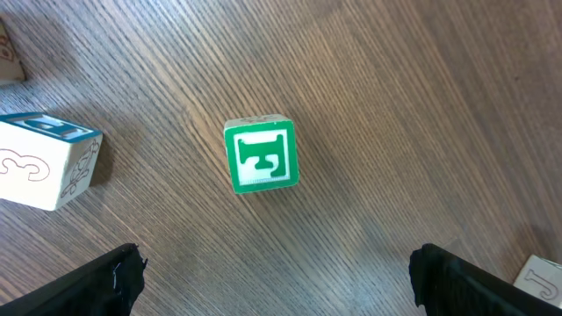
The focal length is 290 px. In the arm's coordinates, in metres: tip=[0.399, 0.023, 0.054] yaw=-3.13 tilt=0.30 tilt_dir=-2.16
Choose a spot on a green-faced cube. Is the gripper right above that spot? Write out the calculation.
Green-faced cube: at (260, 141)
Spot straight below the gripper: (259, 194)
Gap right in the picture ≈ -0.003 m
Gap up in the picture ≈ 0.035 m
Picture right, in the arm's axes = (cos(yaw), sin(yaw)) = (cos(-3.13), sin(-3.13)) = (-1.000, -0.012)
Picture up, in the arm's axes = (-sin(yaw), cos(yaw)) = (0.012, -1.000)
Move = gap right × picture right + gap up × picture up = -0.003 × (-1.000, -0.012) + 0.035 × (0.012, -1.000) = (0.003, -0.035) m
Target = tip + move = (0.399, 0.023) + (0.003, -0.035) = (0.402, -0.012) m
Length of the move = √(0.003² + (-0.035)²) = 0.035 m
Lined up (within 0.02 m)? 0.035 ≥ 0.02, so no
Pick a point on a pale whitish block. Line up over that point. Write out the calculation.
Pale whitish block: at (49, 147)
Spot straight below the gripper: (259, 194)
Gap right in the picture ≈ -0.085 m
Gap up in the picture ≈ 0.034 m
Picture right, in the arm's axes = (cos(yaw), sin(yaw)) = (cos(-3.13), sin(-3.13)) = (-1.000, -0.012)
Picture up, in the arm's axes = (-sin(yaw), cos(yaw)) = (0.012, -1.000)
Move = gap right × picture right + gap up × picture up = -0.085 × (-1.000, -0.012) + 0.034 × (0.012, -1.000) = (0.085, -0.033) m
Target = tip + move = (0.399, 0.023) + (0.085, -0.033) = (0.484, -0.010) m
Length of the move = √(0.085² + (-0.033)²) = 0.091 m
Lined up to begin with (within 0.02 m)? 0.091 ≥ 0.02, so no
